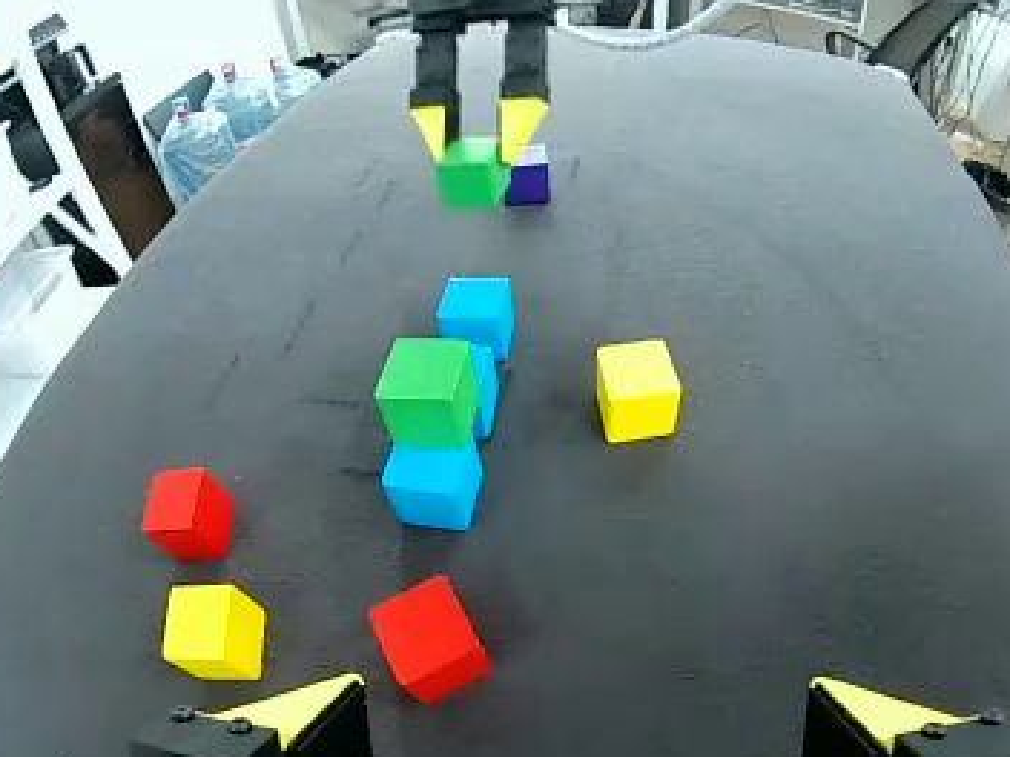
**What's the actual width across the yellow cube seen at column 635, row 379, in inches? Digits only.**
1.4

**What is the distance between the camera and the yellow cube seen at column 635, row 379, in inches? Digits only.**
9.7

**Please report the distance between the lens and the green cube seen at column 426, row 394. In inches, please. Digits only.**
8.1

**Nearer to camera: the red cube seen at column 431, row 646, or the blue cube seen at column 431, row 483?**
red cube

